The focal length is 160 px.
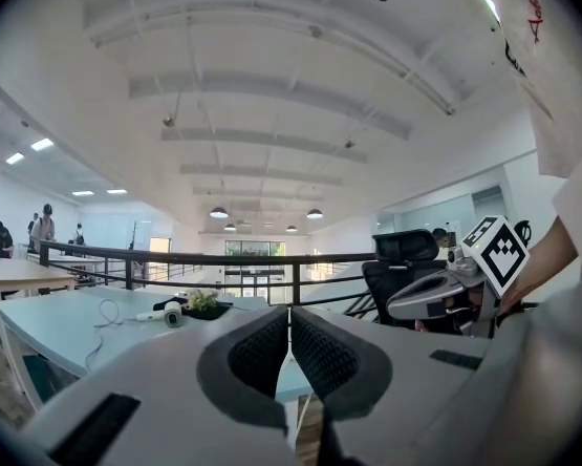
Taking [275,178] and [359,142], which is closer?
[359,142]

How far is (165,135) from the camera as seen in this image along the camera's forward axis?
277.8 centimetres

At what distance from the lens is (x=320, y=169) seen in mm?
4816

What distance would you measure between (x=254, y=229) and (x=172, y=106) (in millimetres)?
5121

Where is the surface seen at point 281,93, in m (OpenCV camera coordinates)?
(-0.147, -2.335, 2.126)

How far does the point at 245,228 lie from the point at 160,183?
3667 millimetres

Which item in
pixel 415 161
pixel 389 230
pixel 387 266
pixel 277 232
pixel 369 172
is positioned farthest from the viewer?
pixel 277 232

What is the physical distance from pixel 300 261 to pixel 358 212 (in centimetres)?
435.6

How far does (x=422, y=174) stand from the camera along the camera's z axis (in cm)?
292.1

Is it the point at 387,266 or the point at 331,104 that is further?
the point at 331,104

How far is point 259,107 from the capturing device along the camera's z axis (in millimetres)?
2552

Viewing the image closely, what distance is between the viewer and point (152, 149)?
2618mm

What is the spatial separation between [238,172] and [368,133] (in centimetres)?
383.2

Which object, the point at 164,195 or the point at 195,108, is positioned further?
the point at 164,195

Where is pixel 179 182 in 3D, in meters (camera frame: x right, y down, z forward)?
(-3.598, -1.636, 4.341)

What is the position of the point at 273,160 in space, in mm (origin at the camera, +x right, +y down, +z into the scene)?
(-512, -2116, 4306)

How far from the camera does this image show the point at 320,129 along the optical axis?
3217mm

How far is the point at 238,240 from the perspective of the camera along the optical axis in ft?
20.79

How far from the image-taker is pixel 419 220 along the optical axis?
14.715 feet

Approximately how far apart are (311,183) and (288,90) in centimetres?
338.7

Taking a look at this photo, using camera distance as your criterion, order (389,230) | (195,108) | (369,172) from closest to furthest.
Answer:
(195,108) → (369,172) → (389,230)

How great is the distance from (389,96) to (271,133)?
265.4 cm

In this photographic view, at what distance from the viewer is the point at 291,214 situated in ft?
22.46
